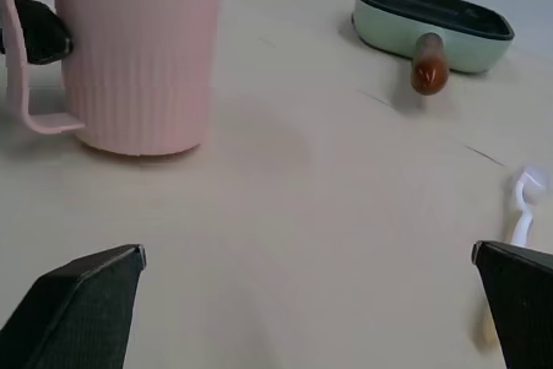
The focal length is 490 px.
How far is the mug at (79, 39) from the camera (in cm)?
21.5
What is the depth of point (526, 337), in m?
0.082
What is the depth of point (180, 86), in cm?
23.6
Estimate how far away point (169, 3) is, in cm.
20.9
